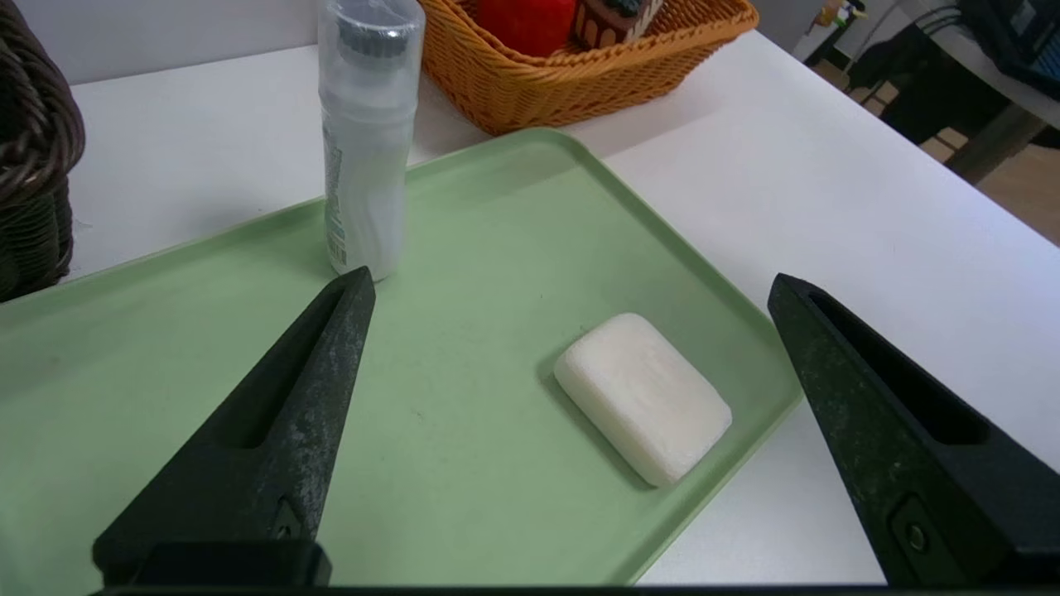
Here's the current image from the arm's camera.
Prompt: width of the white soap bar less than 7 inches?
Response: yes

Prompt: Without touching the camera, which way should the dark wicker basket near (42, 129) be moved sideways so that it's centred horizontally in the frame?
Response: right

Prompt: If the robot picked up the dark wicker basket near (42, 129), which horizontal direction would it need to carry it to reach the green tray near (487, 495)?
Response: right

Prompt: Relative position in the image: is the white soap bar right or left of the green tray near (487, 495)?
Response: right

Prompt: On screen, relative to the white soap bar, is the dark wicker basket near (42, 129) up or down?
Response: up

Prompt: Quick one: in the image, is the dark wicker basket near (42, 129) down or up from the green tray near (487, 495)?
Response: up

